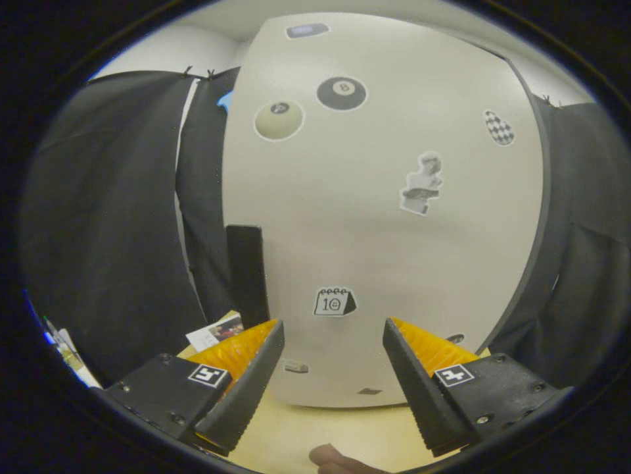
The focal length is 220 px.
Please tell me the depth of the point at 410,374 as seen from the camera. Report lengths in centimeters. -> 8.3 cm.
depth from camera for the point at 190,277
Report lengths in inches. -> 41.0 in.
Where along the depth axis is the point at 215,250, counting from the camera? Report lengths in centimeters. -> 94.0 cm.
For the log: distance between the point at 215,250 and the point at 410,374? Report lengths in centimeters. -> 100.2 cm.
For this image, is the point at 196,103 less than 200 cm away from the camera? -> Yes.
